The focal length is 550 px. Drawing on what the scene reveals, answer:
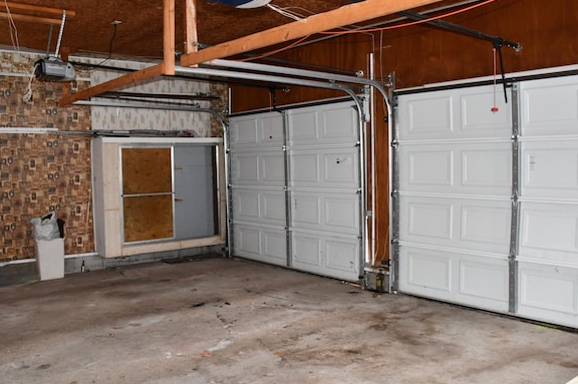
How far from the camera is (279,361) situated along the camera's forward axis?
14.4ft

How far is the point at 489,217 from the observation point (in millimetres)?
5576

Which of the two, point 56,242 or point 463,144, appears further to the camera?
point 56,242

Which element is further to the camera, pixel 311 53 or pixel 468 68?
pixel 311 53

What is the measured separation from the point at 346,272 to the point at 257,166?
7.85 ft

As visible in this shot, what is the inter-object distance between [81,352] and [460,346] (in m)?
3.24

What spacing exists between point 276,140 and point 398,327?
382 cm

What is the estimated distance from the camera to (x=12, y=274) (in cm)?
766

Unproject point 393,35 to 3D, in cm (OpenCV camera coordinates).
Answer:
(124, -185, 649)

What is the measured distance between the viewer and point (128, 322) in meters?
5.53

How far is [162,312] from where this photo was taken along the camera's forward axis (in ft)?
19.3

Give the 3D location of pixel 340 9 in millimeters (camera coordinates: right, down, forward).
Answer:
(299, -1058, 3183)

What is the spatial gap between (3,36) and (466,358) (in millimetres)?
6457

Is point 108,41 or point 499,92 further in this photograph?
point 108,41

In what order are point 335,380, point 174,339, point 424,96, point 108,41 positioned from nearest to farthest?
point 335,380
point 174,339
point 424,96
point 108,41

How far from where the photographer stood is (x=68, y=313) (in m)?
5.91

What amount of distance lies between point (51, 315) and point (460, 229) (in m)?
4.45

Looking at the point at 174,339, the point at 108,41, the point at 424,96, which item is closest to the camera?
the point at 174,339

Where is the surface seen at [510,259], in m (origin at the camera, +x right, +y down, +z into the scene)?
(2.19, 0.67, 5.40)

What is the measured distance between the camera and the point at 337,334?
504 centimetres

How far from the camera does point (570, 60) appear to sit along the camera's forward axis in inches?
197

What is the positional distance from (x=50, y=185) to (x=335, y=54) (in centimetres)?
451

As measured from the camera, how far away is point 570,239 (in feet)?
16.4
